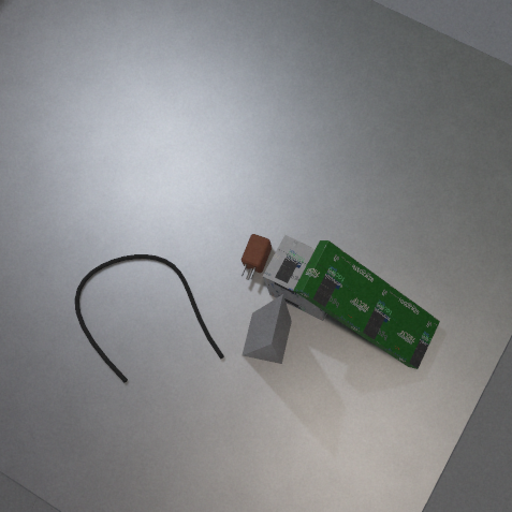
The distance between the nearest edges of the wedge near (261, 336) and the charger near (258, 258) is 4.2 centimetres.
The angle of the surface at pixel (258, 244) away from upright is 90°.
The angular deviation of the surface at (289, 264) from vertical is 90°.
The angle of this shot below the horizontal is 71°.
